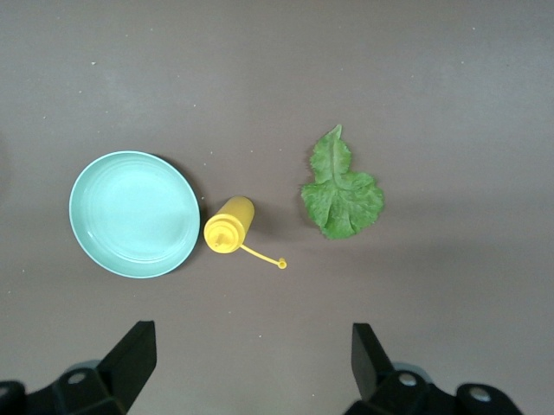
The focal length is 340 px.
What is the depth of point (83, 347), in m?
0.582
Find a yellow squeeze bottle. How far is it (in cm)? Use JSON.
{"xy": [226, 229], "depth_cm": 37.6}
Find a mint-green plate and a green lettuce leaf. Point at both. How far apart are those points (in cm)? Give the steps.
Mint-green plate: pixel (133, 207), depth ≈ 52.2 cm
Green lettuce leaf: pixel (343, 201), depth ≈ 51.3 cm
Difference across the image ≈ 32.5 cm
Depth difference = 52.2 − 51.3 = 0.9 cm
Straight-line distance = √(difference across the image² + depth difference²) = √(32.5² + 0.9²) = 32.5 cm
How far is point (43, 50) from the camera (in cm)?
47.8
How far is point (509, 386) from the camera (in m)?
0.589
